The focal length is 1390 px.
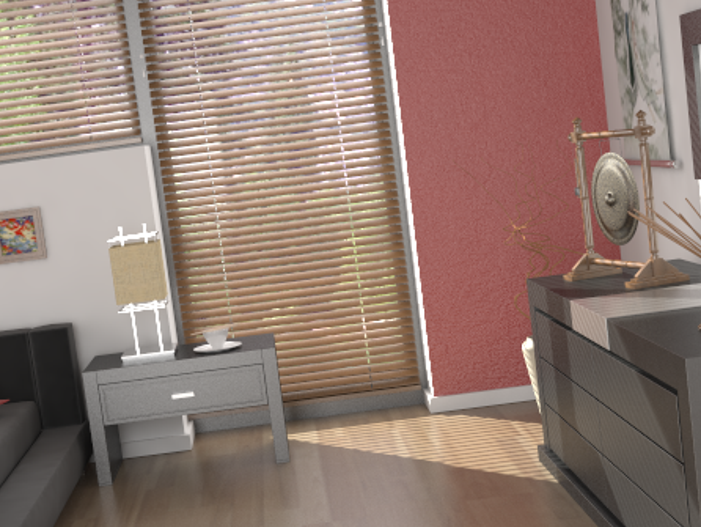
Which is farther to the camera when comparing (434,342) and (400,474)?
(434,342)

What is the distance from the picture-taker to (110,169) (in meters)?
5.33

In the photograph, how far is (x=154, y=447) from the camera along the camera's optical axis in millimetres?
5414

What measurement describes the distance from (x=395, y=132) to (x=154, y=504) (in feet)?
6.25

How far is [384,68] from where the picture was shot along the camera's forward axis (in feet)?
18.6

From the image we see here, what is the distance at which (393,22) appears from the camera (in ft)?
17.9

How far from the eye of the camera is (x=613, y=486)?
3.66m

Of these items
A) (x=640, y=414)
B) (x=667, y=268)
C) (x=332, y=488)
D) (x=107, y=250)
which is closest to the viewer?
(x=640, y=414)

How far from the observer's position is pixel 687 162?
458cm

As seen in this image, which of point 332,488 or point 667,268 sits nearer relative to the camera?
point 667,268

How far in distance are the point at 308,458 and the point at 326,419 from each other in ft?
2.22

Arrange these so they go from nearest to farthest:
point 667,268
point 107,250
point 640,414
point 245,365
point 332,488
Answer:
1. point 640,414
2. point 667,268
3. point 332,488
4. point 245,365
5. point 107,250

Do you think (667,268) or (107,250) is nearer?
(667,268)

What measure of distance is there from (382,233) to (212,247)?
0.69 metres

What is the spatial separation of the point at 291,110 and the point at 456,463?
5.56 feet

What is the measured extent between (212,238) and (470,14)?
1345 millimetres

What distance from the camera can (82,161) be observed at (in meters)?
5.32

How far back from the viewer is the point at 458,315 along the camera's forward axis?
18.3ft

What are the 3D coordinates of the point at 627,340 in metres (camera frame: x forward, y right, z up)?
(3.32, 0.65, -0.18)

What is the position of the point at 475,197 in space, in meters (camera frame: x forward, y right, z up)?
(5.53, 0.49, 0.26)

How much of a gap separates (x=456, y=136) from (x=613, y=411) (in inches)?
83.8

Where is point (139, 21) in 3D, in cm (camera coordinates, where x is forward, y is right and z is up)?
(560, -85, 97)

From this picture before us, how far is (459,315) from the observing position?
219 inches
